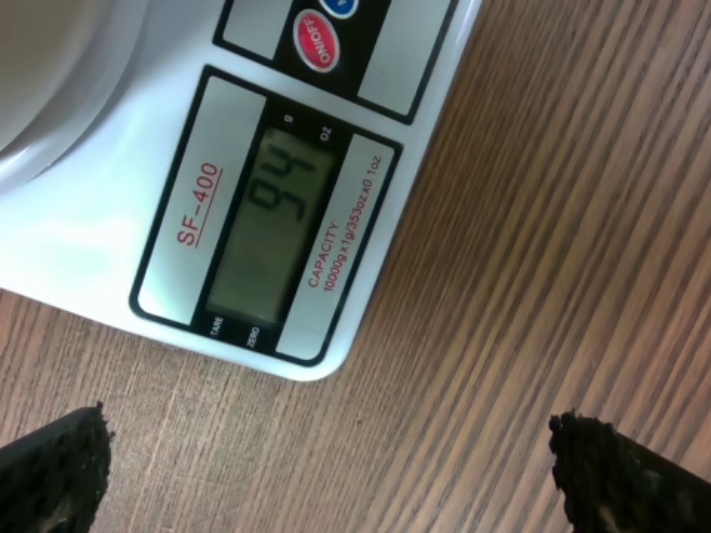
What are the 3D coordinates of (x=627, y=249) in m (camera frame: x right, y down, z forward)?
(0.088, -0.006, 0.157)

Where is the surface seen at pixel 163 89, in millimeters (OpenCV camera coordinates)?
(-48, -44, 119)

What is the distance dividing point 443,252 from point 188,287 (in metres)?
0.077

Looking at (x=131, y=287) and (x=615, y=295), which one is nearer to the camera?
(x=131, y=287)

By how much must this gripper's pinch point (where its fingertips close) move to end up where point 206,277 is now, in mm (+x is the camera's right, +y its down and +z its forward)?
(-37, -31, 34)

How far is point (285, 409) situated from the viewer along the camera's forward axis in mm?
156

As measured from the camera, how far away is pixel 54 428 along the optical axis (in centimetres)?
8.0

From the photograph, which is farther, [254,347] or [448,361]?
[448,361]

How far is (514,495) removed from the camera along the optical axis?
0.545ft

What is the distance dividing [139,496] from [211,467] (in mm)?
26

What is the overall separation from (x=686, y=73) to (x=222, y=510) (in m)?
0.205

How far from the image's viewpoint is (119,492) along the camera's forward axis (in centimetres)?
15.6

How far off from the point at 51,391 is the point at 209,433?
0.052m

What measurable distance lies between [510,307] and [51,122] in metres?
0.138

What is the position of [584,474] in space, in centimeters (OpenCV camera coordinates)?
(4.3, 3.9, 9.1)

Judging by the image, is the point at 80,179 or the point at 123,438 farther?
the point at 123,438

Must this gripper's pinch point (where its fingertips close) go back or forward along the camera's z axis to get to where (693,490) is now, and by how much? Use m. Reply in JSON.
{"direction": "back", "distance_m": 0.029}

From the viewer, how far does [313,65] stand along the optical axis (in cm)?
12.4

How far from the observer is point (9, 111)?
8.2 centimetres

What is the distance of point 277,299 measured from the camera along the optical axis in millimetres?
133

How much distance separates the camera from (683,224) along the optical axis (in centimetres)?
15.7

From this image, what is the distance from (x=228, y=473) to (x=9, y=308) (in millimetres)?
87

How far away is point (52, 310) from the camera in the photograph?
5.79 inches

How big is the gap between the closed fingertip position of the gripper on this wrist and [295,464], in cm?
7.4

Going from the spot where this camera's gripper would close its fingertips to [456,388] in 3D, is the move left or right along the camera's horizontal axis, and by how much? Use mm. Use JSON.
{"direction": "right", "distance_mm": 37}
